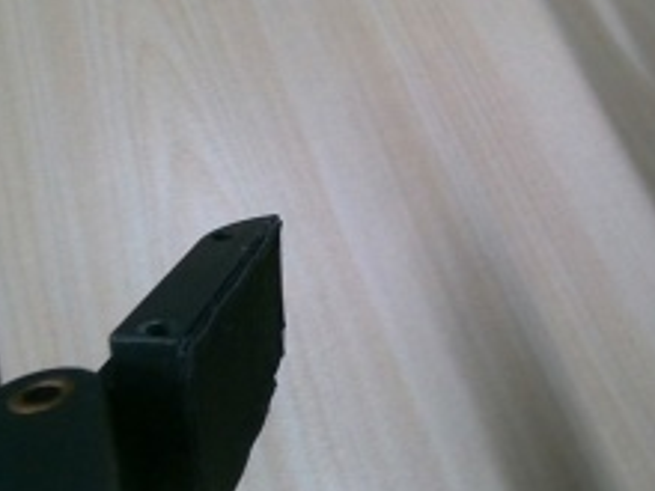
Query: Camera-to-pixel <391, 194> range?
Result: Pixel <391, 194> sits about 177 mm away.
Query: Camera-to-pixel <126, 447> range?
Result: Pixel <126, 447> sits about 74 mm away.
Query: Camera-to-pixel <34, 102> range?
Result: Pixel <34, 102> sits about 224 mm away.
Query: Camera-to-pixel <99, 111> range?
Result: Pixel <99, 111> sits about 215 mm away.
